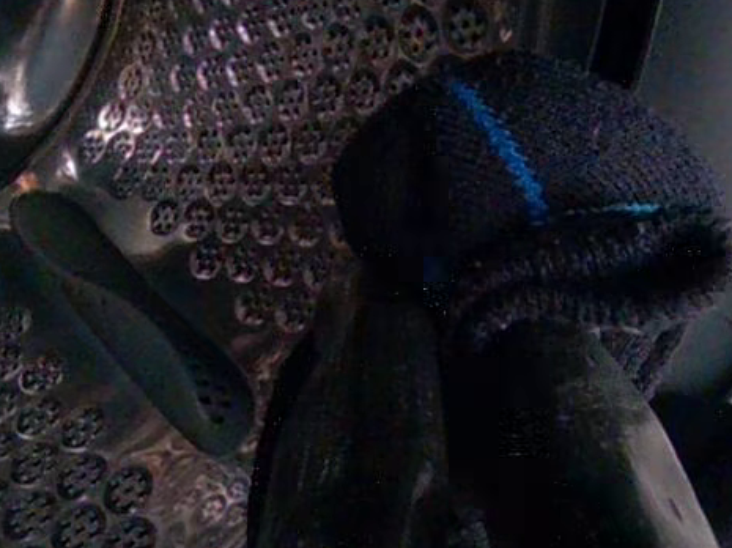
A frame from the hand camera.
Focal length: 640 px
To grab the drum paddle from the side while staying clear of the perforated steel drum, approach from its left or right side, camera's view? left
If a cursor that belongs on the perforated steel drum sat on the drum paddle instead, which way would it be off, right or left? left
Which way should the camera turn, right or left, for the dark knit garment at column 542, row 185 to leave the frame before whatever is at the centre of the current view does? left
